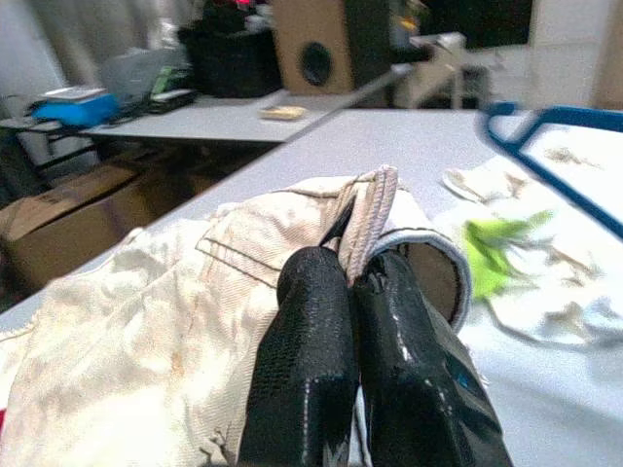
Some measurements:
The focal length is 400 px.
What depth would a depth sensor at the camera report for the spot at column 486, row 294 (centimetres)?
That's 32.2 cm.
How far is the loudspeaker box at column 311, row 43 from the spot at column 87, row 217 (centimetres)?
Around 71.9 cm.
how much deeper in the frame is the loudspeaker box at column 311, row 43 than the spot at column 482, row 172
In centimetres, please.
Roughly 47.5 cm farther from the camera.
